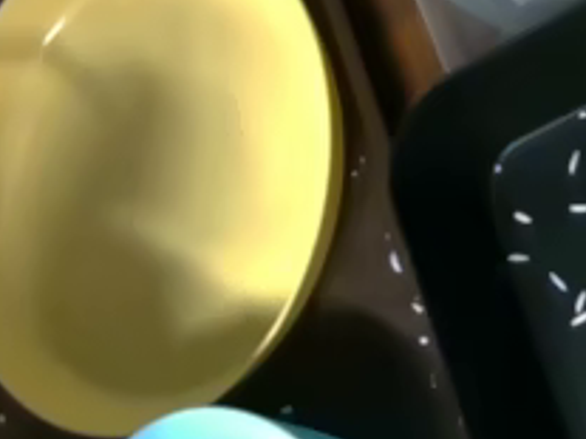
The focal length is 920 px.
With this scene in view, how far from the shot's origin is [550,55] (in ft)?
0.762

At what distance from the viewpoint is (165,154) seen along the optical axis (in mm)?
345

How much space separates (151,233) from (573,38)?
17.6cm

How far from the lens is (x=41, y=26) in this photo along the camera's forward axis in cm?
37.8

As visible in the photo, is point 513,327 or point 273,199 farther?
point 273,199

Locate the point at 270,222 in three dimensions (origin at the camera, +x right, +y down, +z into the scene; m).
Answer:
(-0.006, 0.001, 0.311)

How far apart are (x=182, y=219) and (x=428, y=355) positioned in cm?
10.7

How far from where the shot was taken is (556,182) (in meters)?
0.254

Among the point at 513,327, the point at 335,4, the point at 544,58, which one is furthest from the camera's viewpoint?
the point at 335,4

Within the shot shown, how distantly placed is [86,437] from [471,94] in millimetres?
207

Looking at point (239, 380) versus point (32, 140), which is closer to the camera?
point (239, 380)

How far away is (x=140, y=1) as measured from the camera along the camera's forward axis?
356 mm

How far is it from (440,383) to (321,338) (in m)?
0.045

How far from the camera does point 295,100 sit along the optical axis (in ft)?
1.012

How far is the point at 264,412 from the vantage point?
12.25 inches

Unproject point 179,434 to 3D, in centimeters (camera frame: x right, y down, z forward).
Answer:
(-3.2, 6.3, 27.8)

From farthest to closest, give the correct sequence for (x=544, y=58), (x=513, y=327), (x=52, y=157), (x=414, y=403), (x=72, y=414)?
(x=52, y=157) → (x=72, y=414) → (x=414, y=403) → (x=513, y=327) → (x=544, y=58)

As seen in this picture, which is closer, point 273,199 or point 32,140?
point 273,199

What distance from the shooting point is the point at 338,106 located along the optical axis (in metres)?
0.291

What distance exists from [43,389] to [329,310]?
0.401ft

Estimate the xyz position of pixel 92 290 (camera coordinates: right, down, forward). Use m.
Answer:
(-0.072, 0.027, 0.362)

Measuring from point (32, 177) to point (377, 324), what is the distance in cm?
16.5

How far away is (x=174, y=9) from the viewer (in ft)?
1.138
